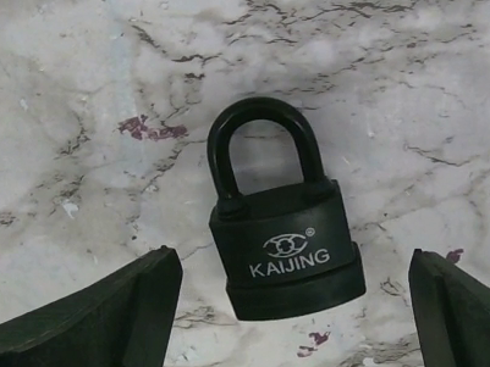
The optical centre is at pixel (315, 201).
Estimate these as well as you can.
> Find x, y, z, in m, such that the shackle is at the fingertip point plus (x, y, z) along the camera axes x right, y down, z forward.
-0.015, -0.052, 0.022
> Along the camera's axes (x right, y down, z forward), how many m is the black padlock from the gripper's fingertips in x, in y, and in z? Make each value positive if it lies on that axis's positive side of the fingertips.
-0.004, 0.001, 0.036
